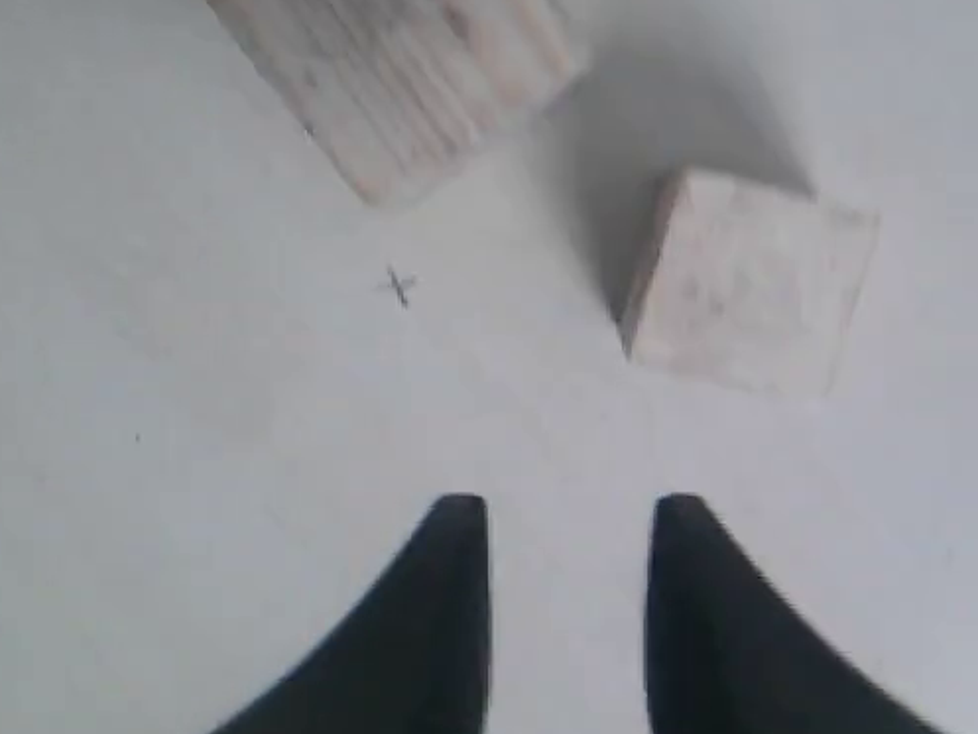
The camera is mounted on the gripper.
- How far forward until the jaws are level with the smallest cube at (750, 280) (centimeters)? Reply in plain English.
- Projected onto the approach axis, the distance from the fingertips to the smallest cube at (750, 280) comes to 6.9 centimeters.
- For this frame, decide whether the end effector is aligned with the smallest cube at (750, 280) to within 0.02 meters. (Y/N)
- N
